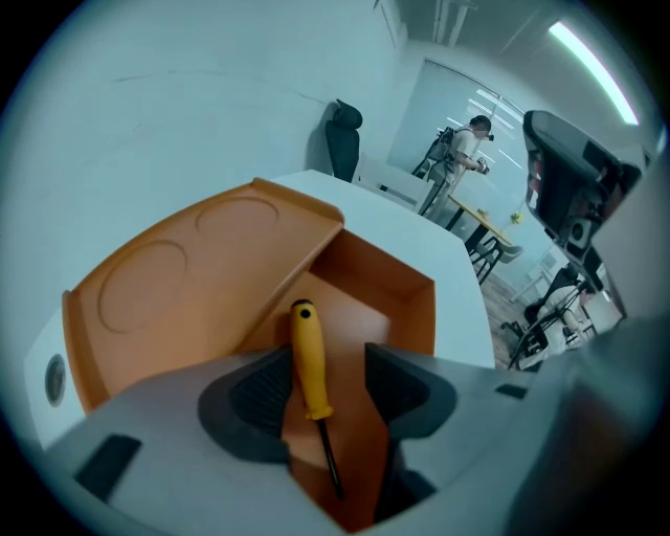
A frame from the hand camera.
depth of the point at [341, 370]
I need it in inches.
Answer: Close to 4.9 in.
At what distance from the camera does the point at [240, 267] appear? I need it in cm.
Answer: The camera is 10.6 cm from the point at [240, 267].
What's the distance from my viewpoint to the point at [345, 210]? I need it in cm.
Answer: 36.3 cm from the camera.
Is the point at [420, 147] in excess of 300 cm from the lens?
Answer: No.
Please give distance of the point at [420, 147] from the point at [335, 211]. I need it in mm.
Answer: I get 2530 mm.
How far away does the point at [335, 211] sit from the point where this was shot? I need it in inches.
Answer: Somewhere near 6.6 in.
